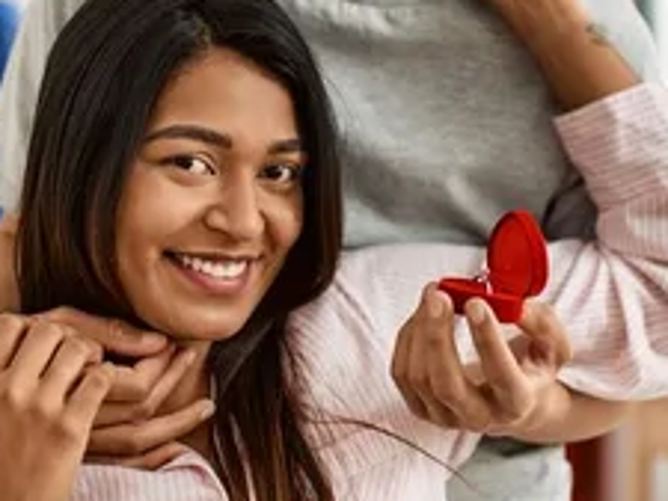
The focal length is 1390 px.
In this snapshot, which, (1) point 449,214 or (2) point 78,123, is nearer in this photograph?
(2) point 78,123

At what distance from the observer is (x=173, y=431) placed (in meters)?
0.98

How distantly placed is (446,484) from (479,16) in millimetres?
372

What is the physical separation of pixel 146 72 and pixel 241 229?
0.12 m

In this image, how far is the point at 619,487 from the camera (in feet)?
13.0

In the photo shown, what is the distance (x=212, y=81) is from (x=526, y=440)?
39 cm

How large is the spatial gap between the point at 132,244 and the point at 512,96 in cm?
33

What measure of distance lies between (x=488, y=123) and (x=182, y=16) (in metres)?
0.27

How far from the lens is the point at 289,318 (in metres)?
1.07

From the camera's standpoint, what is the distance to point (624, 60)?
109 centimetres

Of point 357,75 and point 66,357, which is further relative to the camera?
point 357,75

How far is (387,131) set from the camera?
1.08m

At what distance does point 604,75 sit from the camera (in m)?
1.05

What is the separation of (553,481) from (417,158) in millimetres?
316

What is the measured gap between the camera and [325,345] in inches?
41.3

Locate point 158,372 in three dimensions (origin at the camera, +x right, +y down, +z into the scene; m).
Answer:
(-0.12, 0.08, 0.98)

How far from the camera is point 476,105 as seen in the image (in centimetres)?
109

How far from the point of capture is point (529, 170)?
1100 millimetres

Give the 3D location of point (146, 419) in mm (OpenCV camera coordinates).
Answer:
(-130, 116, 991)

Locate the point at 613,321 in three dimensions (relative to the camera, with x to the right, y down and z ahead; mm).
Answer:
(206, 52, 1026)

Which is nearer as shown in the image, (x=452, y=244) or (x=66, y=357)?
(x=66, y=357)
